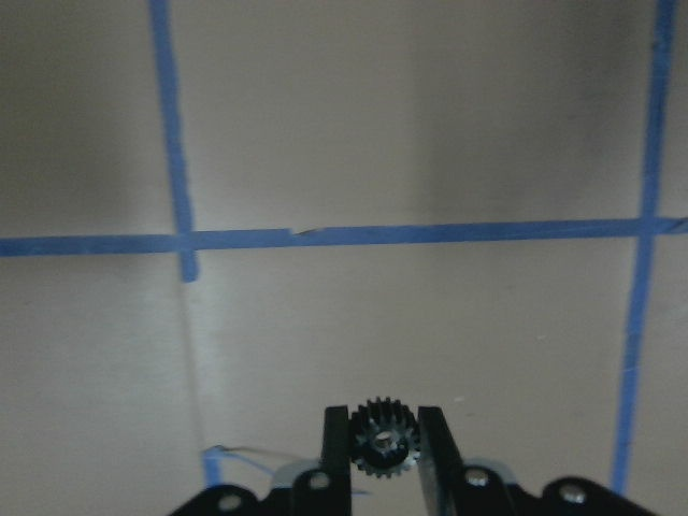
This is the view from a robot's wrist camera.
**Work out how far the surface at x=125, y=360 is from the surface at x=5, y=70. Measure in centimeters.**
15.6 centimeters

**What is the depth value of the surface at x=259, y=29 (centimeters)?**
It's 23.6 centimeters away.

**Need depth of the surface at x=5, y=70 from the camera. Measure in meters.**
Depth: 0.235 meters.

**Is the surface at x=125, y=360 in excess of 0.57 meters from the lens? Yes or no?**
No.

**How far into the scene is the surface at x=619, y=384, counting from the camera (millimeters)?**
Roughly 292 millimeters.

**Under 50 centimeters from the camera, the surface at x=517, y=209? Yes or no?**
Yes.

